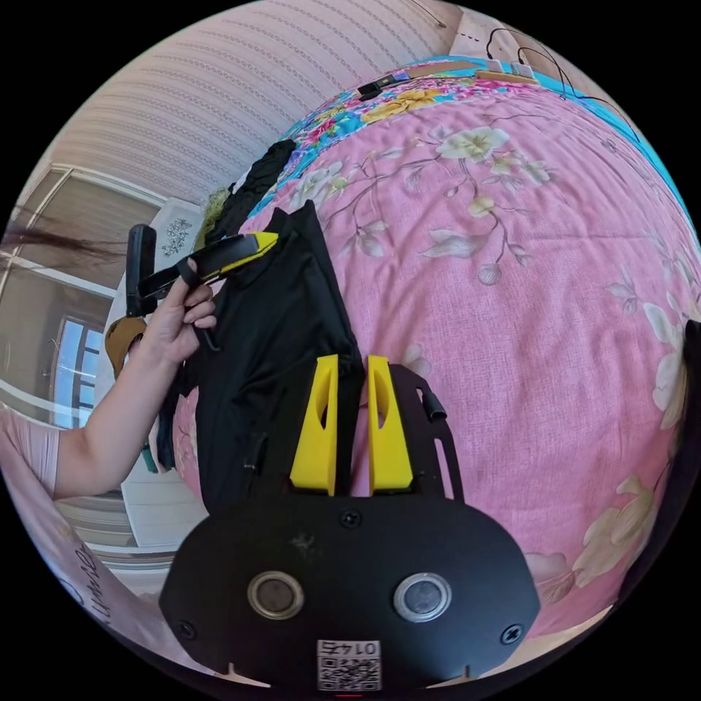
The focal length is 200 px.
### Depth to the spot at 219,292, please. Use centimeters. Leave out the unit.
36.7

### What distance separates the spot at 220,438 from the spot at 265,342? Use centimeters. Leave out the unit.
18.5

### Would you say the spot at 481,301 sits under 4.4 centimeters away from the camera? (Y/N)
N

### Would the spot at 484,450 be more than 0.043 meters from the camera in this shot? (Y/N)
Y

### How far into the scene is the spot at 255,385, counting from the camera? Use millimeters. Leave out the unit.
233

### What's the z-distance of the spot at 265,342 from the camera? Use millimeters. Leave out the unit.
239

